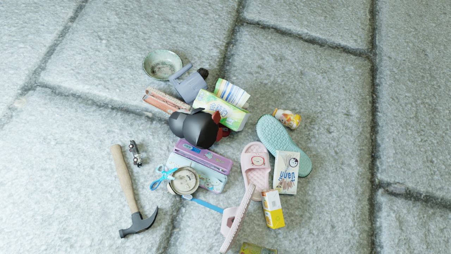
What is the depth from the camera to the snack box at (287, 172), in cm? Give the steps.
Edge pixels: (288, 151), (284, 194)
True size across the view ≈ 15.1 cm
Size in the image = √((288 - 284)² + (194 - 151)²) = 43 px
Focal length ≈ 320 px
Distance = focal length × true size / size in the image = 320 × 15.1 / 43 = 112.4 cm
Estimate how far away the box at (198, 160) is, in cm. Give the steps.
Edge pixels: (170, 154), (227, 180)
True size across the view ≈ 21.6 cm
Size in the image = √((227 - 170)² + (180 - 154)²) = 63 px
Distance = focal length × true size / size in the image = 320 × 21.6 / 63 = 109.7 cm
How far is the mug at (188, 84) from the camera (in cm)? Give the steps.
Edge pixels: (178, 92), (207, 70)
True size across the view ≈ 13.9 cm
Size in the image = √((207 - 178)² + (92 - 70)²) = 36 px
Distance = focal length × true size / size in the image = 320 × 13.9 / 36 = 123.6 cm
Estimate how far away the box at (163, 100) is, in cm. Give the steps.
Edge pixels: (145, 90), (189, 111)
True size across the view ≈ 18.1 cm
Size in the image = √((189 - 145)² + (111 - 90)²) = 49 px
Distance = focal length × true size / size in the image = 320 × 18.1 / 49 = 118.2 cm
